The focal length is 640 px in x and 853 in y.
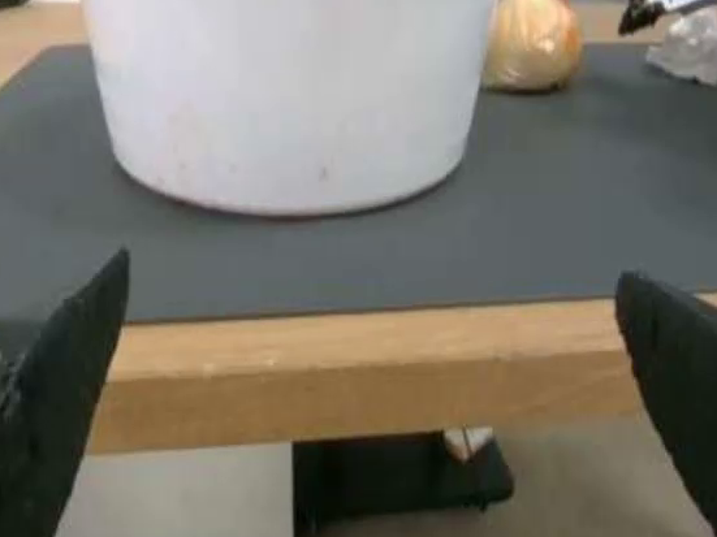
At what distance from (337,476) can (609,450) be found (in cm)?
64.0

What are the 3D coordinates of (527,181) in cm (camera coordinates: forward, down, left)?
(33.8, -3.4, -8.9)

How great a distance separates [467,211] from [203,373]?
149mm

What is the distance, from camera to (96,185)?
1.012 ft

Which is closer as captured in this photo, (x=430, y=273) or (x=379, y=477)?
(x=430, y=273)

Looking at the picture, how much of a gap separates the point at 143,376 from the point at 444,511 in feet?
3.71

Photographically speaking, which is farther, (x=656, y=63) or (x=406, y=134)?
(x=656, y=63)

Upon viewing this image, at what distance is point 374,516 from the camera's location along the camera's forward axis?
1236mm

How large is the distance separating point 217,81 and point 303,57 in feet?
0.12

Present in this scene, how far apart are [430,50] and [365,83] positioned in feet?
0.11

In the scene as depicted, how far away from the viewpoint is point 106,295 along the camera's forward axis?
116mm

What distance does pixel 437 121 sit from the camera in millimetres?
296

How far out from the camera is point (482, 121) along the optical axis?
0.41 meters

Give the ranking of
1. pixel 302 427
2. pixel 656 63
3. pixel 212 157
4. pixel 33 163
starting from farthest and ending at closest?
pixel 656 63
pixel 33 163
pixel 212 157
pixel 302 427

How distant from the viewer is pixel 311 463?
4.068 ft

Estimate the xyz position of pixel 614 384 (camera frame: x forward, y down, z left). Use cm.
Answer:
(23.5, 3.2, -9.4)

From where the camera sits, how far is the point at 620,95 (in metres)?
0.48

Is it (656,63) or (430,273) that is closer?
(430,273)

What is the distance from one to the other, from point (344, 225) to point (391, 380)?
0.08 m

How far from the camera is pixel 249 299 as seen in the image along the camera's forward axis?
0.24 metres

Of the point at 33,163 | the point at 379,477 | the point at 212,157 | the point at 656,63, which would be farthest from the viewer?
the point at 379,477

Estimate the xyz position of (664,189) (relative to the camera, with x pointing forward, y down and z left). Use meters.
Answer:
(0.338, -0.031, -0.159)

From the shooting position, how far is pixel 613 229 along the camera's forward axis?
29.8cm
